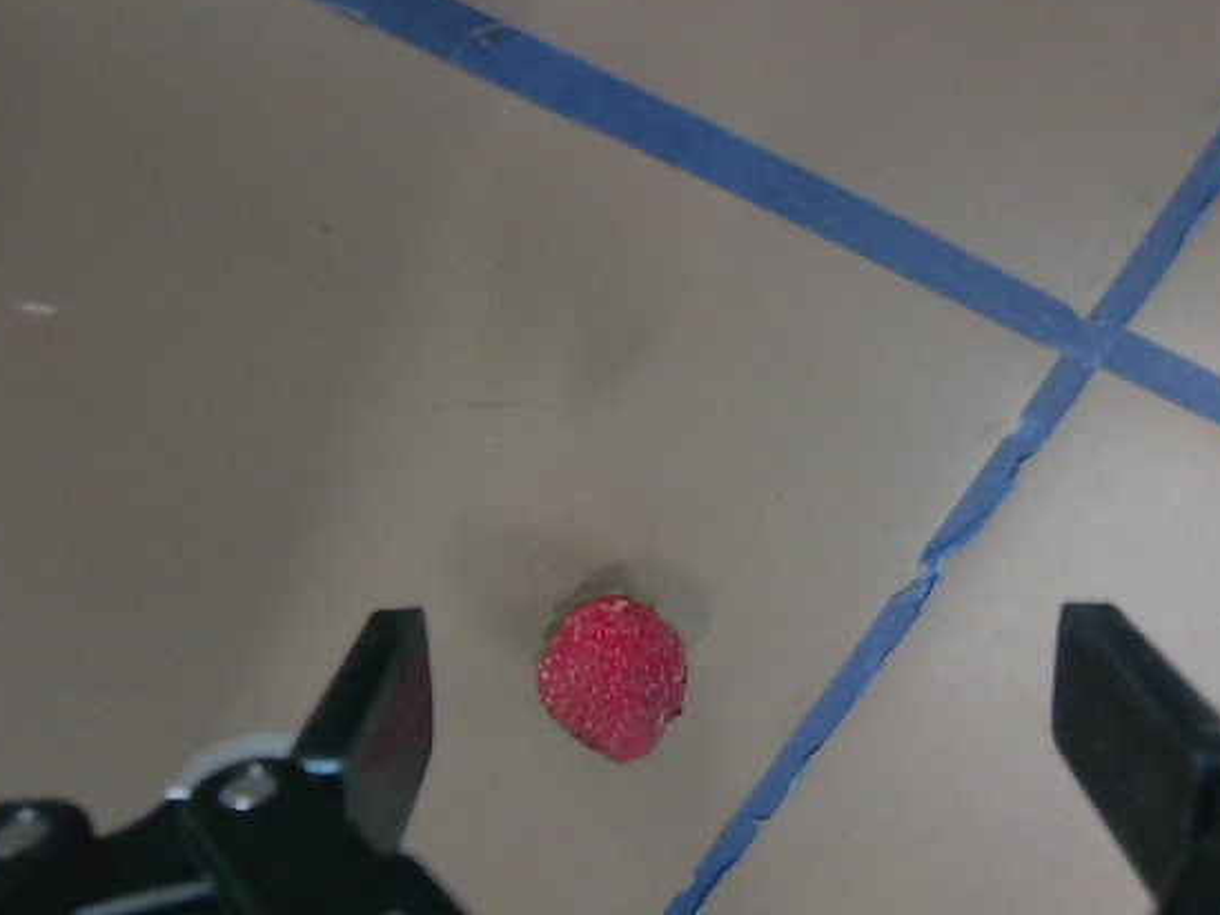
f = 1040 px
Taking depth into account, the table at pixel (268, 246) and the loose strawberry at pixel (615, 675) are 0.105 m apart.
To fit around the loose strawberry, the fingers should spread 0.032 m.
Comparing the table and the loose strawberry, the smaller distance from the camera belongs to the table.
